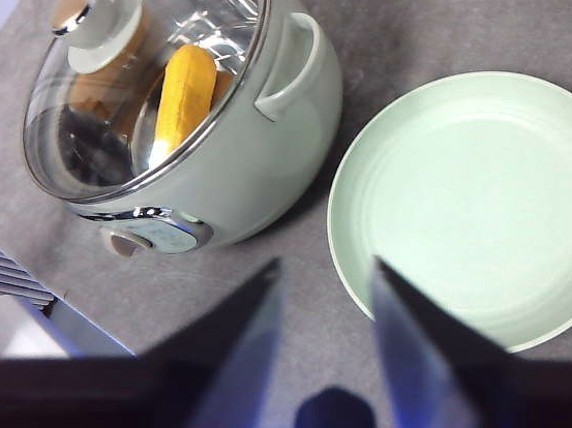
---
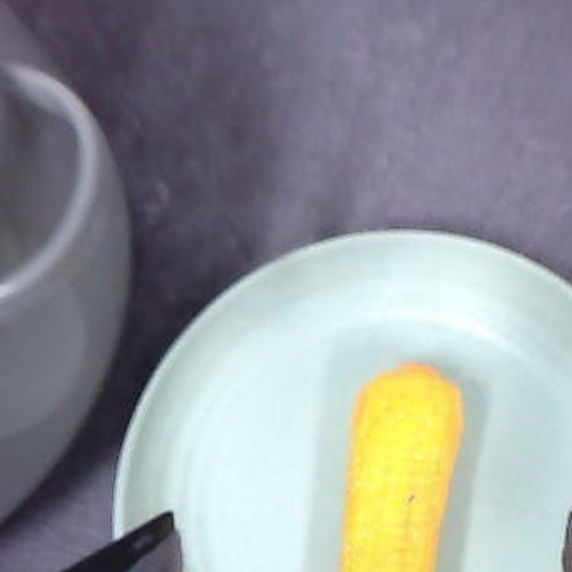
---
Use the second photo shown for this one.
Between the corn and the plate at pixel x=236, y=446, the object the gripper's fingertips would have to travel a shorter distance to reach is the corn.
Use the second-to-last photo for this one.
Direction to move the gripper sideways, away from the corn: right.
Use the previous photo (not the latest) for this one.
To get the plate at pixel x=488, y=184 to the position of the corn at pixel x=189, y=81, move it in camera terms 23.6 centimeters to the left, 9.0 centimeters up and 7.5 centimeters forward.
